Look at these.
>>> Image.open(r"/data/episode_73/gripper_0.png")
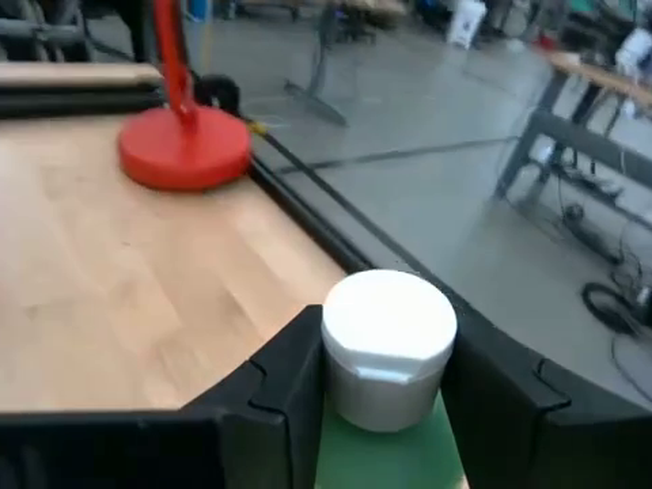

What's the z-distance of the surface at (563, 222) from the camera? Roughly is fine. 2.4 meters
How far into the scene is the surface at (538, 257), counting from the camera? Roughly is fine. 2.1 meters
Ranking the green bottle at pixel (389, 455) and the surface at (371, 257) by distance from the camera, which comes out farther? The surface at (371, 257)
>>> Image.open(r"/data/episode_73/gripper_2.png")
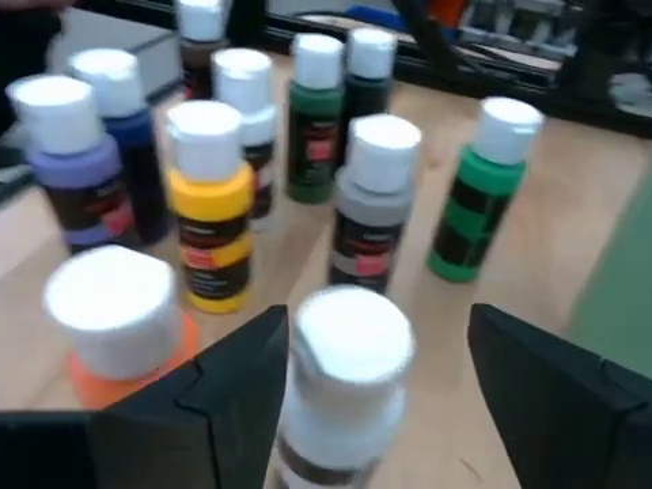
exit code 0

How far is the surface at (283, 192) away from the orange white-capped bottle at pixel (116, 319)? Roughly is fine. 0.2 meters
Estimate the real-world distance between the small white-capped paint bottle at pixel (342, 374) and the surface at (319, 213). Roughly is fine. 0.2 meters
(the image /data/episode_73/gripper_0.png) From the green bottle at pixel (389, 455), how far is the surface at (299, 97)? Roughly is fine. 3.2 meters
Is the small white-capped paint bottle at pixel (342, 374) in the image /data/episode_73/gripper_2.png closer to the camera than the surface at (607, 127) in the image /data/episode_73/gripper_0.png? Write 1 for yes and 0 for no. 1
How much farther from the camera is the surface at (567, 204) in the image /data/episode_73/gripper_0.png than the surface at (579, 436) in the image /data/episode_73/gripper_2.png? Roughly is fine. 2.5 meters
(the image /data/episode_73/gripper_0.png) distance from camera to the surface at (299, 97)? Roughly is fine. 3.1 meters
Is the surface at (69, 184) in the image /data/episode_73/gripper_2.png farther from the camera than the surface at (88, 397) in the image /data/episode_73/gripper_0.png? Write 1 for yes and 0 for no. 0
